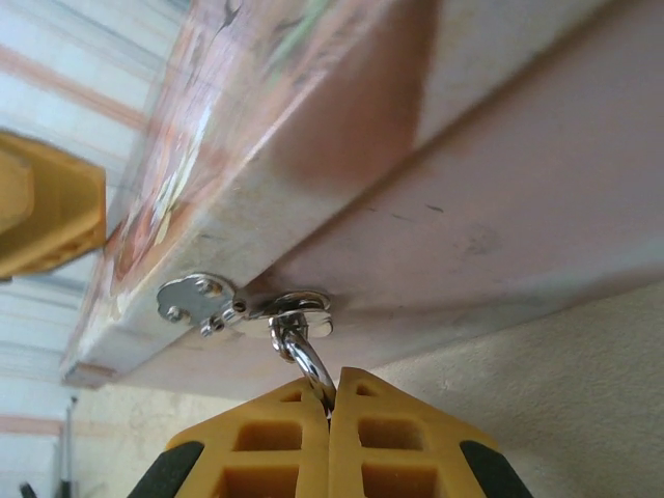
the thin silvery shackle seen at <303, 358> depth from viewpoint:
83mm
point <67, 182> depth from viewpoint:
145mm
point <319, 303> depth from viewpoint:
87mm
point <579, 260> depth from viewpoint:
77mm
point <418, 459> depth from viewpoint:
60mm
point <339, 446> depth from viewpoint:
63mm
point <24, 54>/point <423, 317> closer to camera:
Point <423, 317>
